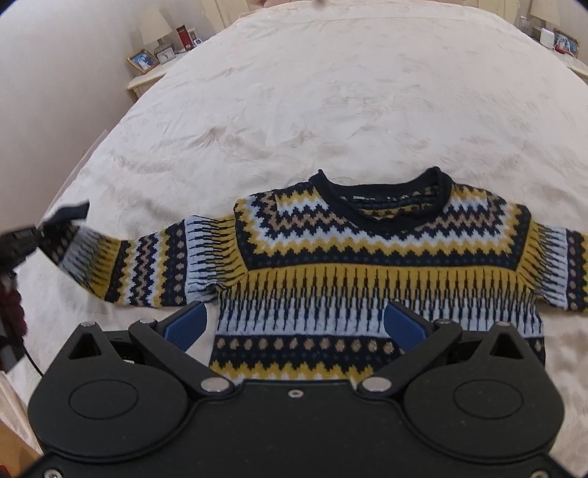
Is it the case that the small knitted sweater at pixel x=367, y=265 is closer to the camera than the surface at x=316, y=346?
nope

Identify whichever of the nightstand at pixel x=147, y=79 and the cream bedspread at pixel x=294, y=110 lies farther from the camera. Answer in a sentence.
It's the nightstand.

Depth reading at the surface at x=199, y=142, in m? Answer in a sentence.
The depth is 0.486 meters.

Between the surface at x=499, y=413 and the surface at x=363, y=58, what's closest to the camera? Answer in a sentence.
The surface at x=499, y=413 is nearer.

please estimate depth for the surface at x=235, y=200
(Unit: m) Tell me briefly.
0.389 meters.

Camera-to-surface at x=263, y=344 range, in m? Tell me briefly.
0.271 meters or so.

Under 0.7 meters from the camera, the surface at x=278, y=158?
yep

